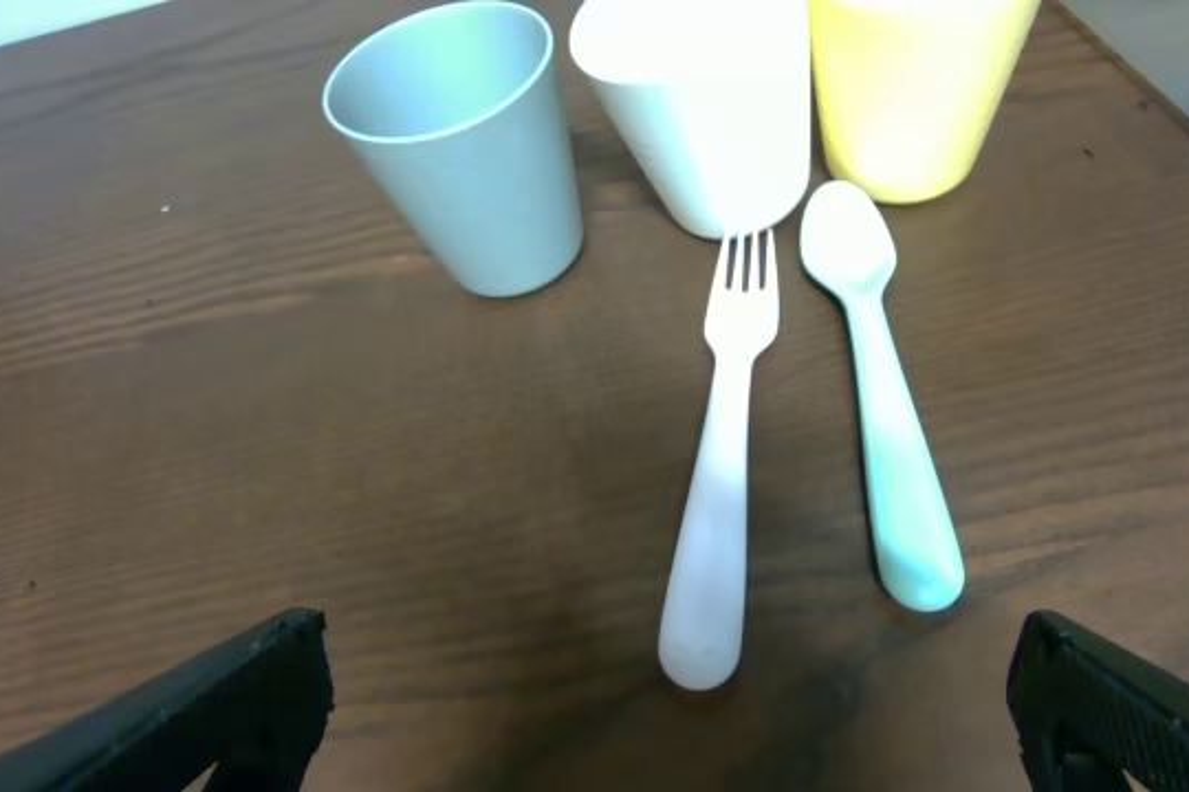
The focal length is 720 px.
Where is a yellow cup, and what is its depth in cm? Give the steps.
Position in the image: (910, 56)
Edges: (817, 101), (998, 101)
Size in pixels = 998 − 817 = 181 px
Actual size ≈ 6.0 cm
Distance from the camera = focal length × actual size / size in pixels = 720 × 6.0 / 181 = 23.9 cm
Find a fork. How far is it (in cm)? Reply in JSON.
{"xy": [705, 601], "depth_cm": 19.2}
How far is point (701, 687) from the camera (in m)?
0.183
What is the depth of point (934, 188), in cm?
27.0
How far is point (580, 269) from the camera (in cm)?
28.5
